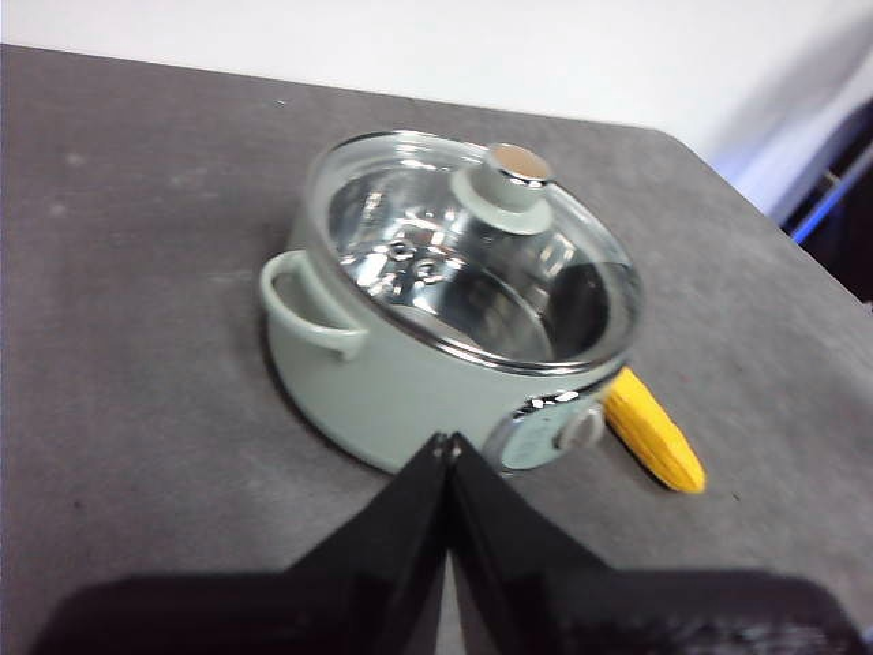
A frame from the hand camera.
Based on this wrist cam shot, is the yellow corn left of where the TCP is now?
(A) Yes (B) No
B
How far ahead, along the approach direction, is the pot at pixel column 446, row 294 from the gripper fingers?
(A) 39.5 cm (B) 24.0 cm (C) 8.8 cm (D) 14.5 cm
A
What's the along-axis gap between the gripper tips and the yellow corn?
(A) 69.7 cm (B) 148.2 cm (C) 32.8 cm
C
